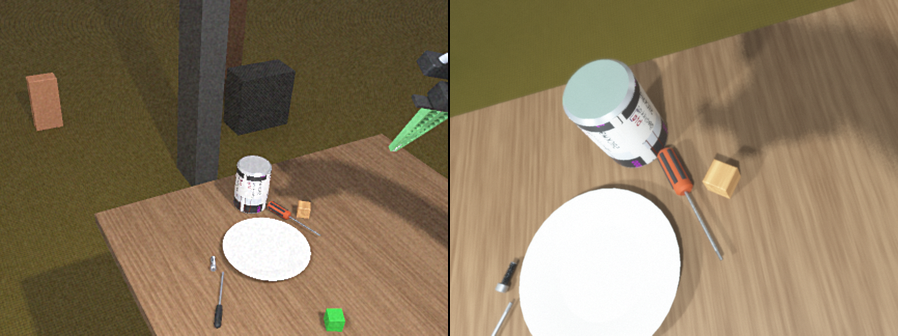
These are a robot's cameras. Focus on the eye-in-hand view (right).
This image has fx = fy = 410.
the screwdriver @ x=681, y=184 range from camera ... 43.2 cm
measured distance the plate @ x=600, y=268 to the spot at x=808, y=144 ... 25.4 cm
depth at the bolt @ x=503, y=284 ... 46.1 cm
camera depth of the plate @ x=600, y=268 ... 43.9 cm
